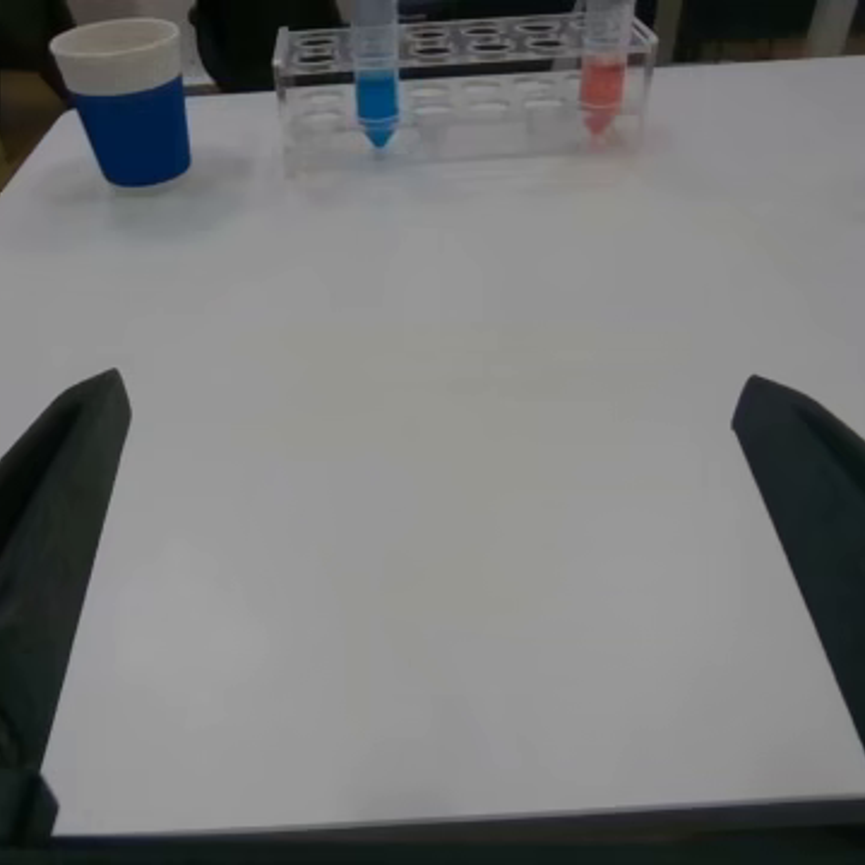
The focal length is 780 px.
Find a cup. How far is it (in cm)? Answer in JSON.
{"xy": [121, 56], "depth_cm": 43.9}
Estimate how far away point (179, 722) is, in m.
0.238
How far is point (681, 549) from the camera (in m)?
0.276
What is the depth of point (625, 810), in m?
0.212
